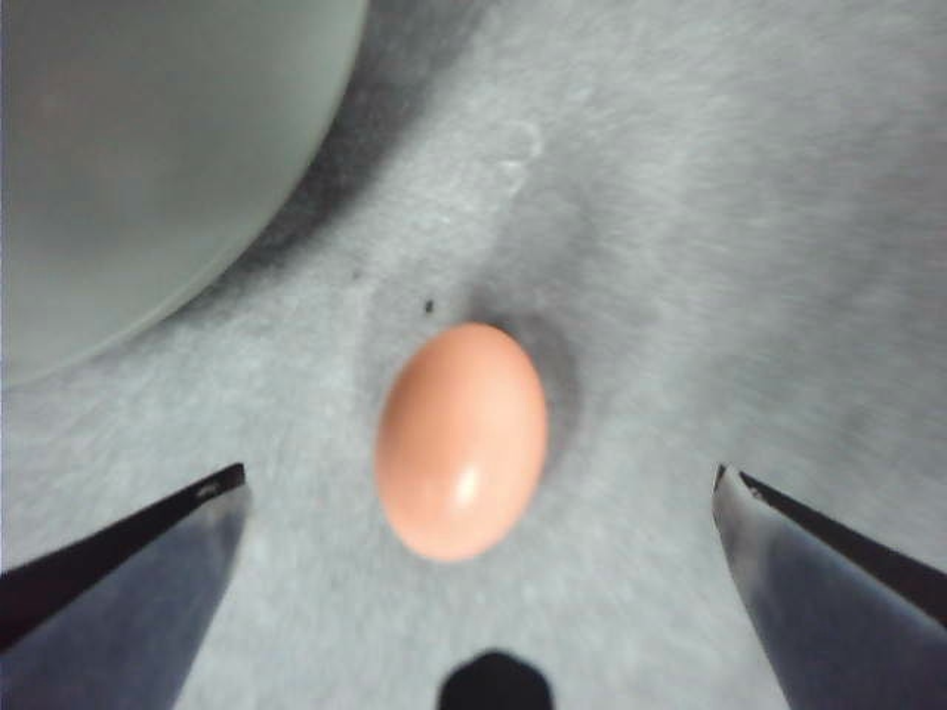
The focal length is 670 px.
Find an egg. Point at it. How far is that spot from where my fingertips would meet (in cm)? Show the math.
Where the fingertips would meet: at (484, 481), depth ≈ 13.4 cm
Egg: at (462, 428), depth ≈ 15.8 cm
Forward = object depth − fingertip depth = 15.8 − 13.4 = 2.4 cm
Right of the fingertips ≈ -0.5 cm
Down from the fingertips ≈ -0.8 cm
Straight-line distance = √(forward² + right² + down²) = √(2.4² + (-0.5)² + (-0.8)²) = 2.6 cm
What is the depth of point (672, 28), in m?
0.198
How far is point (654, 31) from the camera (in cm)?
19.9
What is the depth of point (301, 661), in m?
0.195
